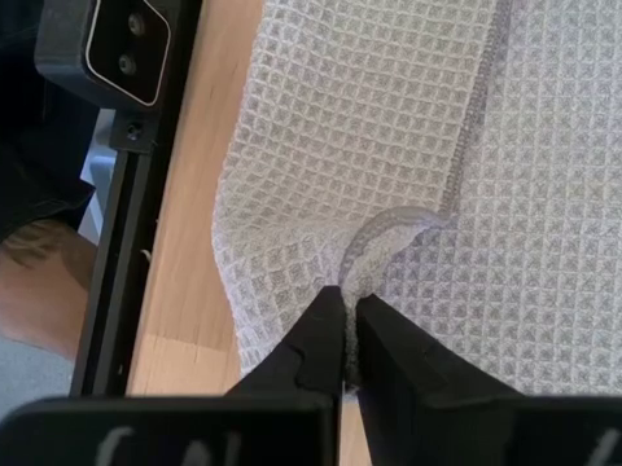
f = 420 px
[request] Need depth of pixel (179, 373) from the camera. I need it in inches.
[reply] 7.7
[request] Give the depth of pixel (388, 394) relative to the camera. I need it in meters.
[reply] 0.078
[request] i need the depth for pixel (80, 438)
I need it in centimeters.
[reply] 3.8
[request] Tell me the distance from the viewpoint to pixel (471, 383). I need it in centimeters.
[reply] 6.0
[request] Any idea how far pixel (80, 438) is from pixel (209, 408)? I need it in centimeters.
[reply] 1.3
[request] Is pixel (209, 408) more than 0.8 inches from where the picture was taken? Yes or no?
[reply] yes
